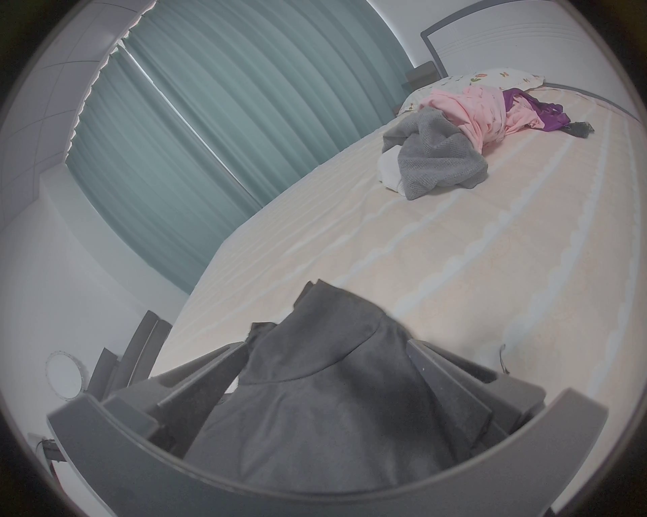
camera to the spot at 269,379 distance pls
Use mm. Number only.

152

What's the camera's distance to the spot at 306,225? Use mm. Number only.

409

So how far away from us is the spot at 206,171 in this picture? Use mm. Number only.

1177

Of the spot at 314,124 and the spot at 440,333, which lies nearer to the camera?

spot at 440,333

